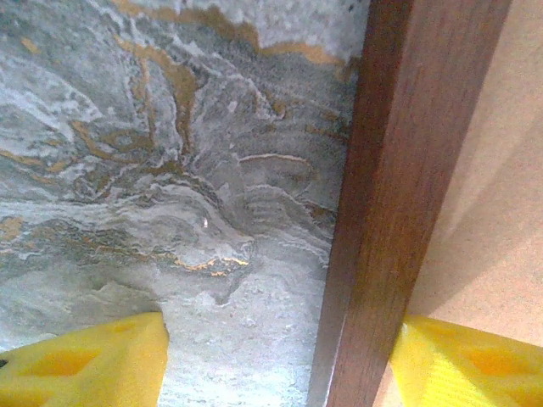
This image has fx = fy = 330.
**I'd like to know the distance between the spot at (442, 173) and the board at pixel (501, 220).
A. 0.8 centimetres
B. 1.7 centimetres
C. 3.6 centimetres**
C

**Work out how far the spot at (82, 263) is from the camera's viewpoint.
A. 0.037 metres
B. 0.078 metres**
B

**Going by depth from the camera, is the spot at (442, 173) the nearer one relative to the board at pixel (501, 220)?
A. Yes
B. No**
A

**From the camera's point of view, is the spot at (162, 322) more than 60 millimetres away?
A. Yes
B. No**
A

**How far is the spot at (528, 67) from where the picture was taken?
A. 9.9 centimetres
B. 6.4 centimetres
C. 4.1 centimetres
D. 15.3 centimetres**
B

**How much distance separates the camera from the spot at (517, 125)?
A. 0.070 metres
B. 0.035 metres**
A

